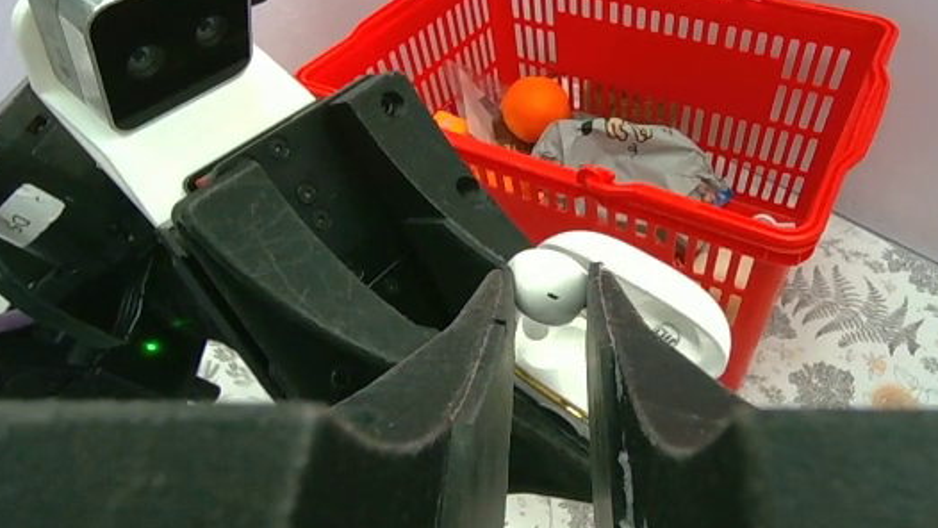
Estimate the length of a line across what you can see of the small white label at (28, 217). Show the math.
Real size ≈ 1.3 cm
Endpoints: (8, 198), (41, 230)
Size in the image = √((41 − 8)² + (230 − 198)²) = 46 px
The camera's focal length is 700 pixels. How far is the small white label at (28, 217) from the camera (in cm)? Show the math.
Depth = focal length × real size / size in the image = 700 × 1.3 / 46 = 19.8 cm
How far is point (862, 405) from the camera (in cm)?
60.6
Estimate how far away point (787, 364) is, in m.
0.640
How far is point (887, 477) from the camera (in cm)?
3.2
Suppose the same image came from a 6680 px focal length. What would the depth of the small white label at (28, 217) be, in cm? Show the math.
Depth = focal length × real size / size in the image = 6680 × 1.3 / 46 = 188.8 cm
